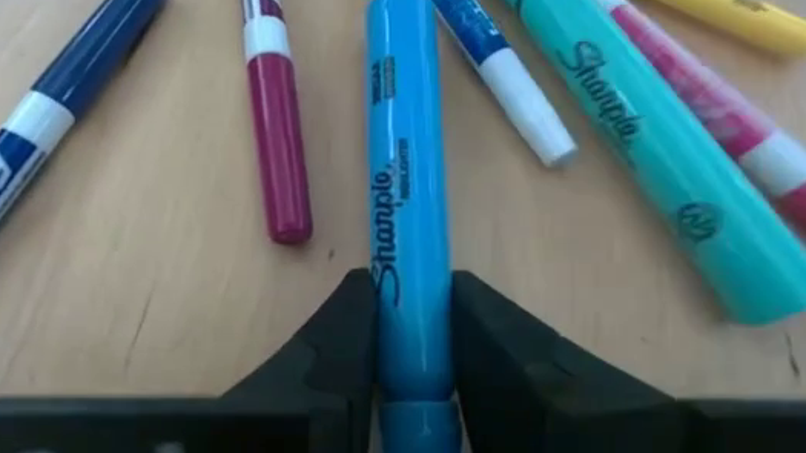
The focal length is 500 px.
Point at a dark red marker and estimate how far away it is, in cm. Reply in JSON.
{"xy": [269, 97], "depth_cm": 11.4}
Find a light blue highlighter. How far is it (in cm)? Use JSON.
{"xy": [410, 195], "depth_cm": 9.7}
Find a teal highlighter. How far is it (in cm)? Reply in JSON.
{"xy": [650, 151], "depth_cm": 11.1}
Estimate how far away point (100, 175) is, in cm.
11.8
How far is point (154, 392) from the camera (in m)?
0.10
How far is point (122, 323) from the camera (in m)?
0.11
